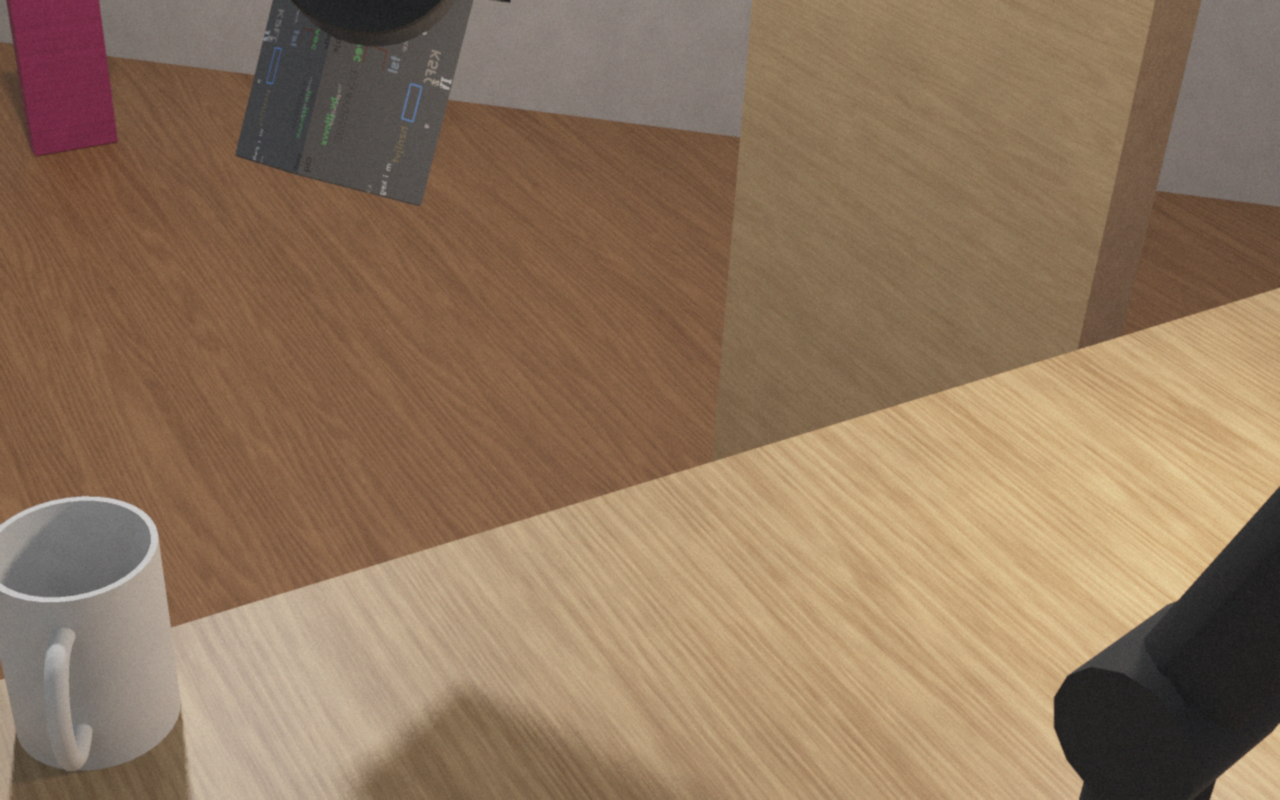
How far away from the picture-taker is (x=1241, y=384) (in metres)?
1.105

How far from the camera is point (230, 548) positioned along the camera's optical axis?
7.841ft

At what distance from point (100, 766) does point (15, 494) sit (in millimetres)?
1829

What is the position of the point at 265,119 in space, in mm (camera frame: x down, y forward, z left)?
(-135, 805, 180)

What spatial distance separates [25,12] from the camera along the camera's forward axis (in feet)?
10.709

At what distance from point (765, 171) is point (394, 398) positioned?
83.7cm

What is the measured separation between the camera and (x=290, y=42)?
797 mm

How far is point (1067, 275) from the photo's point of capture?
1.743 metres

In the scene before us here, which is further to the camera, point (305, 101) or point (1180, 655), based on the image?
point (305, 101)

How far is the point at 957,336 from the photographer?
75.89 inches

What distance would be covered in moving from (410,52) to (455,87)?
3.013 meters

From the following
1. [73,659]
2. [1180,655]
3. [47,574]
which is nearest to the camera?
[1180,655]

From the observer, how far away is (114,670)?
2.450 feet

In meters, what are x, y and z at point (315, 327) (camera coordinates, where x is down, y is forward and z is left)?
(-0.126, 2.911, 0.564)

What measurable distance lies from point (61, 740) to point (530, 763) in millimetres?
211

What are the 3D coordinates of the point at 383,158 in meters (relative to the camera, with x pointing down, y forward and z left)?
(-0.115, 0.801, 0.123)

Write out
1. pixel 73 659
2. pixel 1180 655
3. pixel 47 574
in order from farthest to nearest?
pixel 47 574 → pixel 73 659 → pixel 1180 655

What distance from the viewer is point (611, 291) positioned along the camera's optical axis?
3.067m

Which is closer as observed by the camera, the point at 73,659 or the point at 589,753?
the point at 73,659

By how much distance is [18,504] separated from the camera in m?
2.452

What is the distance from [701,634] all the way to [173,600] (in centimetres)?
157.7

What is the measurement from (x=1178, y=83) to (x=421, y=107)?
3.434 feet
